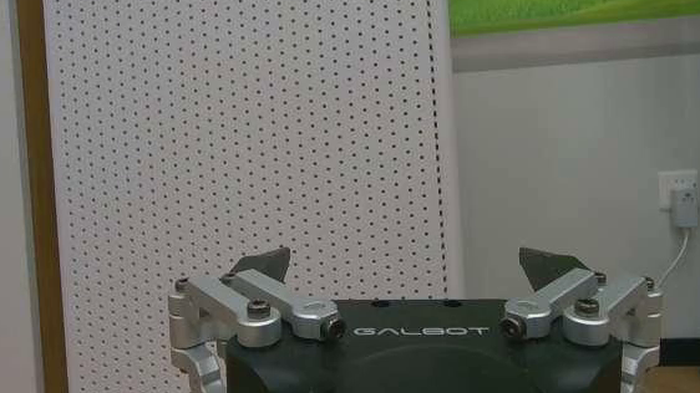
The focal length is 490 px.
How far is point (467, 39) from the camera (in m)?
1.114
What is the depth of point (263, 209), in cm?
62.8
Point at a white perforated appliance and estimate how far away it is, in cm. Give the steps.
Pixel: (242, 88)
Endpoints: (53, 142), (449, 118)
Size in pixels = sqrt((449 - 53)^2 + (142 - 118)^2) = 397 px
Actual size: about 53.0 cm
Distance = focal length * actual size / size in pixels = 490 * 53.0 / 397 = 65.4 cm
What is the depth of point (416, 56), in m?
0.607
